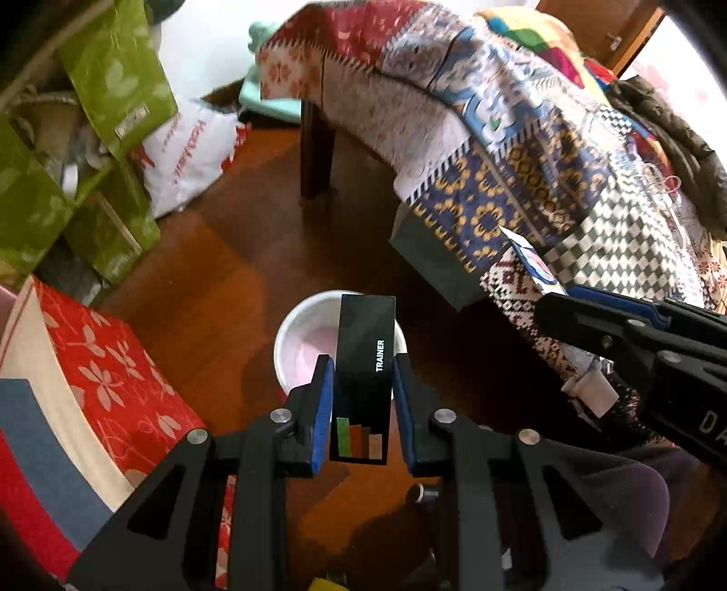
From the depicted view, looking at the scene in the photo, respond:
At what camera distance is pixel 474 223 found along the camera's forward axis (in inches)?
11.25

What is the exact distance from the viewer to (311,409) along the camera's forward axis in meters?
0.083

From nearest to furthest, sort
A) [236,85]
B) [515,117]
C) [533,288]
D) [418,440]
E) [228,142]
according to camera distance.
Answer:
[418,440] → [515,117] → [533,288] → [228,142] → [236,85]

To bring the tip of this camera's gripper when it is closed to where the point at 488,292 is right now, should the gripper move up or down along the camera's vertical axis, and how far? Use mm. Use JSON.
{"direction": "up", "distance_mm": 35}

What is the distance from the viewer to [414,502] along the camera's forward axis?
469 mm

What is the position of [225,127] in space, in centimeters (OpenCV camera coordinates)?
(-35.4, -42.3, 56.0)

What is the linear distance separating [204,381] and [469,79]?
0.658 metres

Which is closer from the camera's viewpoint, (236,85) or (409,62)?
(409,62)

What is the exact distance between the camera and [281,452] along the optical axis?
0.067 metres

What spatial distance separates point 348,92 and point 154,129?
1.020 ft

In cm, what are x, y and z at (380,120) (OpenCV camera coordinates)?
(2.1, -22.0, 30.7)

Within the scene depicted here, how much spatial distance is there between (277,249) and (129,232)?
370 millimetres

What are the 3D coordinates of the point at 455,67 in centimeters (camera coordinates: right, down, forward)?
(9.5, -23.3, 20.7)

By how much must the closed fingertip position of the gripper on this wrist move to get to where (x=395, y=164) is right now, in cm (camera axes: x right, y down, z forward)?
(3.8, -18.6, 17.2)

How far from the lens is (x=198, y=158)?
0.545 meters

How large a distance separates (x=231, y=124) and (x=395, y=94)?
0.526m

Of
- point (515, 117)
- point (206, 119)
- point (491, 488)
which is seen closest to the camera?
point (491, 488)

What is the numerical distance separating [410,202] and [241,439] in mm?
253

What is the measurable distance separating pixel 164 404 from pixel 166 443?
0.393 ft

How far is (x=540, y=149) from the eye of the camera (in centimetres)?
22.5

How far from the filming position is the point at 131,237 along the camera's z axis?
0.463m

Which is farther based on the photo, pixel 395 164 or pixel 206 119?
pixel 206 119

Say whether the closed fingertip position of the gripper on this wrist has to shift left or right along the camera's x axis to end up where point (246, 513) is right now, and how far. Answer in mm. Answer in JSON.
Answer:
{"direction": "left", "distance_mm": 25}

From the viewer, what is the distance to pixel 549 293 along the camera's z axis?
98 mm

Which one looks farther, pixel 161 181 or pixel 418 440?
pixel 161 181

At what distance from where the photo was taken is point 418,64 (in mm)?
232

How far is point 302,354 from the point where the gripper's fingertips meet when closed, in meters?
0.413
